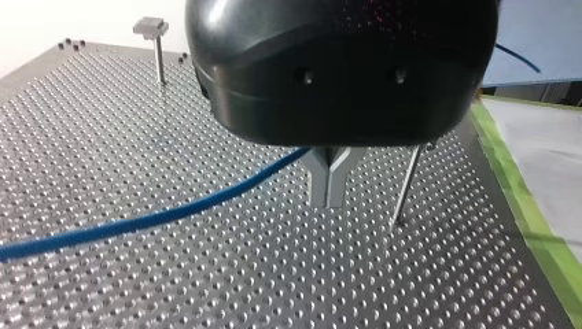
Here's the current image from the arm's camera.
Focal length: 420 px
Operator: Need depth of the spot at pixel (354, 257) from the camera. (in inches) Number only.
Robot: 17.6
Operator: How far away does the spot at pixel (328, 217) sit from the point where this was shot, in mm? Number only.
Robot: 495
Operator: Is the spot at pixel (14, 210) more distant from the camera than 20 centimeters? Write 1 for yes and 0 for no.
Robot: 1
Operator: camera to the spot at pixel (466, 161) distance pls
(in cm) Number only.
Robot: 63.4
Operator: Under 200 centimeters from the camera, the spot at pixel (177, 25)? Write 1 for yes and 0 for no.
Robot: 1
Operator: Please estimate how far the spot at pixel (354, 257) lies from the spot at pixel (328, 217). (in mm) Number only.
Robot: 65
